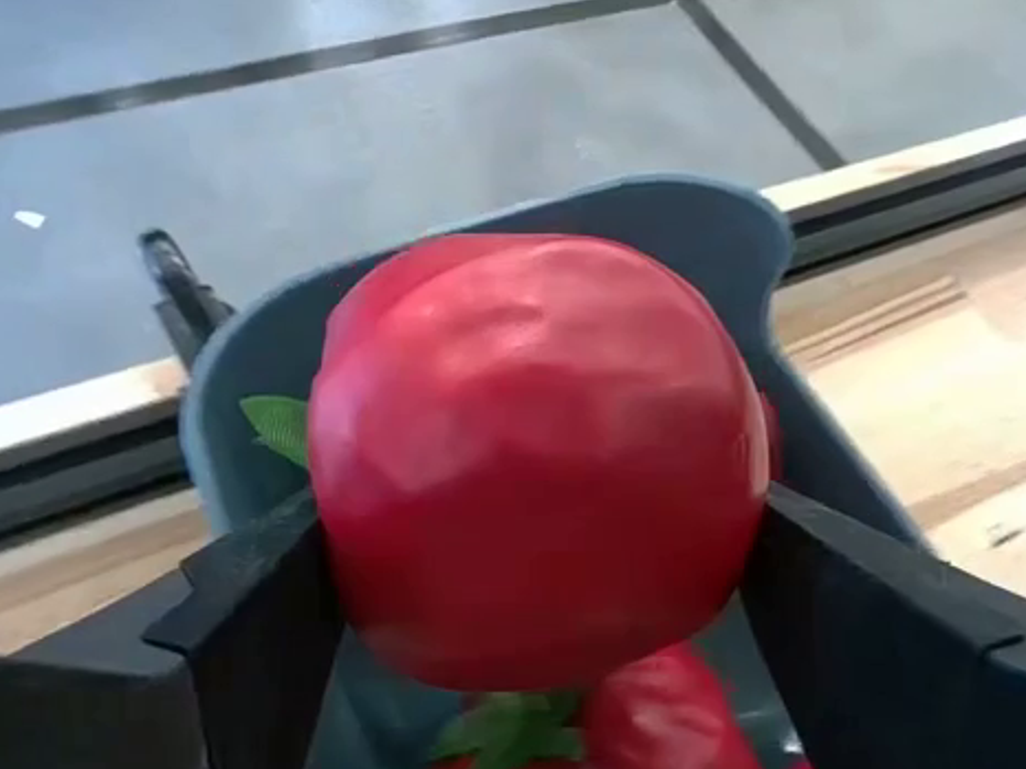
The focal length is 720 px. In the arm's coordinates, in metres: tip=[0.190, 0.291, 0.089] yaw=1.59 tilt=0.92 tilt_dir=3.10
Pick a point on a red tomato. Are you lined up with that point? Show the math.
Red tomato: pixel (533, 455)
Spot straight below the gripper: (550, 513)
Error right in the image ≈ -0.007 m
Error up in the image ≈ -0.007 m (measured in the arm's xy plane; from this camera angle, the point appears above the landing spot)
Image right, in the arm's axes = (cos(yaw), sin(yaw)) = (cos(1.59), sin(1.59)) = (-0.019, 1.000)
Image up, in the arm's axes = (-sin(yaw), cos(yaw)) = (-1.000, -0.019)
Move = error right × image right + error up × image up = -0.007 × (-0.019, 1.000) + (-0.007) × (-1.000, -0.019) = (0.007, -0.007) m
Goal = tip + move = (0.190, 0.291) + (0.007, -0.007) = (0.197, 0.284) m
Distance to move = √(0.007² + (-0.007)²) = 0.010 m
Lined up (within 0.02 m)? 0.010 < 0.02, so yes
